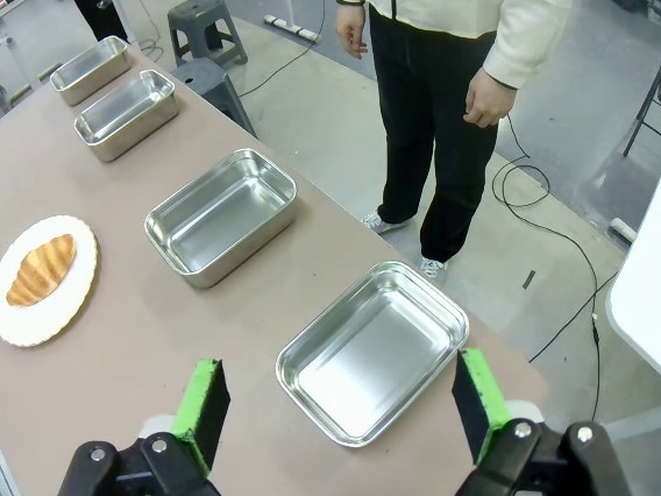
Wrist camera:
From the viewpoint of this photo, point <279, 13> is 2.61 m away.
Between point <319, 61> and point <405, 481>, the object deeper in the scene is point <319, 61>.
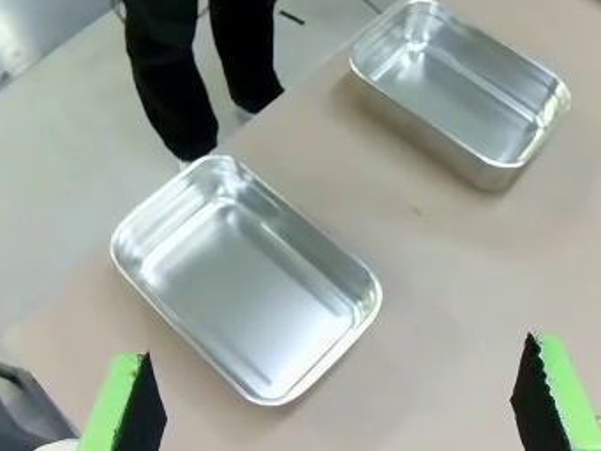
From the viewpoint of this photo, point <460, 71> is 0.60 m away.
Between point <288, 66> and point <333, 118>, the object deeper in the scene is point <288, 66>.
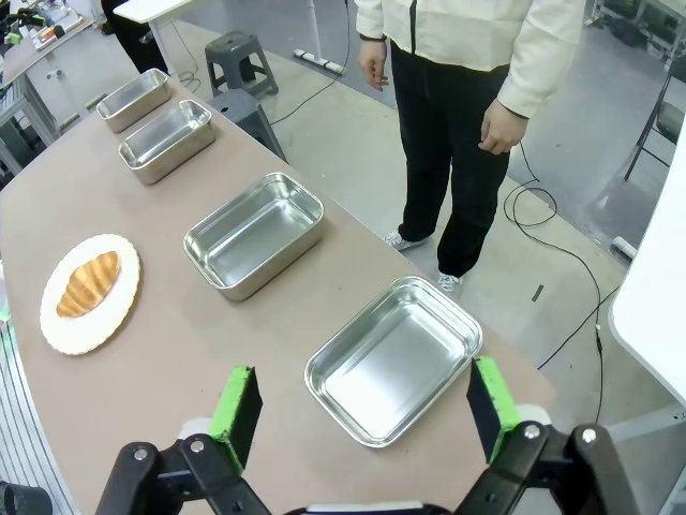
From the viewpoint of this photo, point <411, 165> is 1.22 m away.
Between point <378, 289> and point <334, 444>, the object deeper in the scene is point <378, 289>.
